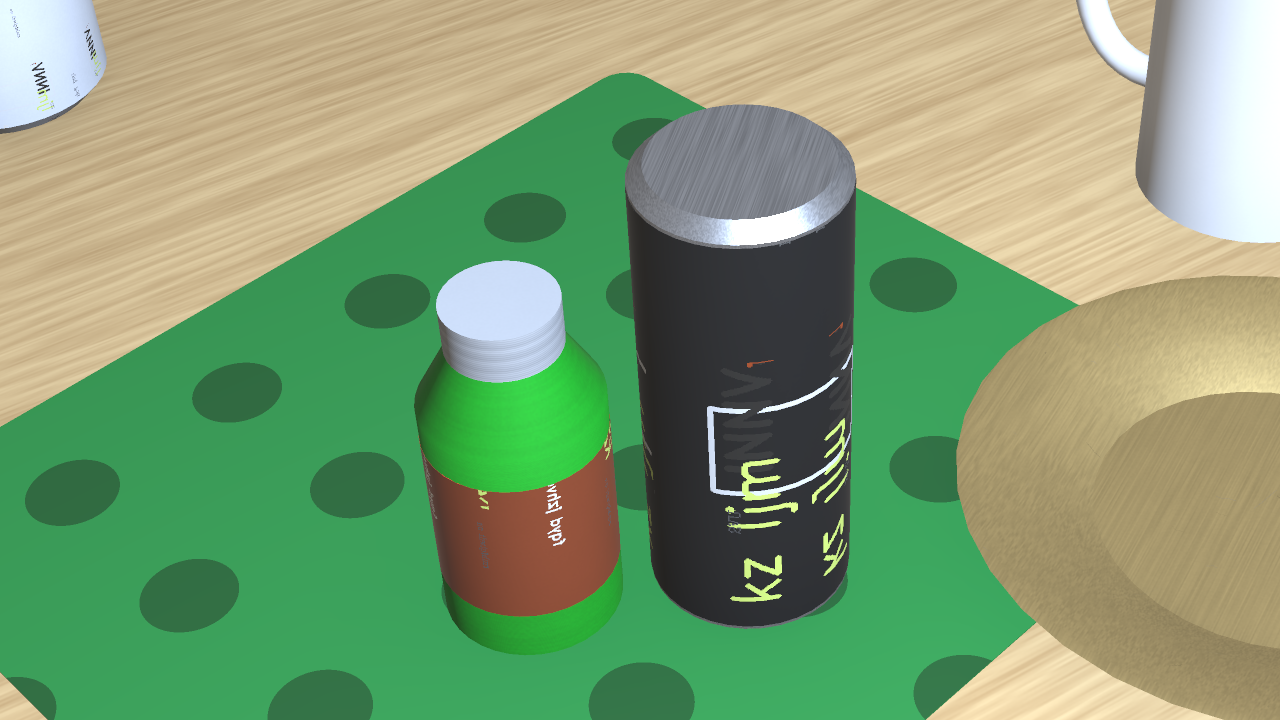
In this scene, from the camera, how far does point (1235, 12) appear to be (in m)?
0.617

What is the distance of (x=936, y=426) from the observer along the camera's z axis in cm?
60.8

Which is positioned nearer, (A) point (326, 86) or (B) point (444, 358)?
(B) point (444, 358)

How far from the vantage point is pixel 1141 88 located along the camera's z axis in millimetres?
732

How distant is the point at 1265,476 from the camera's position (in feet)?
1.905

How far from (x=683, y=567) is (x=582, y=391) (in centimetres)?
6.0

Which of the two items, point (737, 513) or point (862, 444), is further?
point (862, 444)

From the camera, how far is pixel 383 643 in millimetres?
557

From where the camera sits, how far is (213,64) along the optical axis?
0.774 metres

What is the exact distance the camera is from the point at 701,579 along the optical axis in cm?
54.1

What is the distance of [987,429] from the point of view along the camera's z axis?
0.584 metres

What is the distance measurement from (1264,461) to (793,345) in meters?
0.171

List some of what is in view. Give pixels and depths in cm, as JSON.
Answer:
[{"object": "can", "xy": [745, 359], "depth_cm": 48.8}]

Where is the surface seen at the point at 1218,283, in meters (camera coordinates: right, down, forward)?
(0.171, -0.023, 0.624)

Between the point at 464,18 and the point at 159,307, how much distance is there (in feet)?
0.607

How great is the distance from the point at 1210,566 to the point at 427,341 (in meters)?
0.242

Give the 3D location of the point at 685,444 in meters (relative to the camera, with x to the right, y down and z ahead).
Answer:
(0.011, 0.020, 0.512)

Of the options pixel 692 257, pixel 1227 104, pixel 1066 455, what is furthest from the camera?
pixel 1227 104
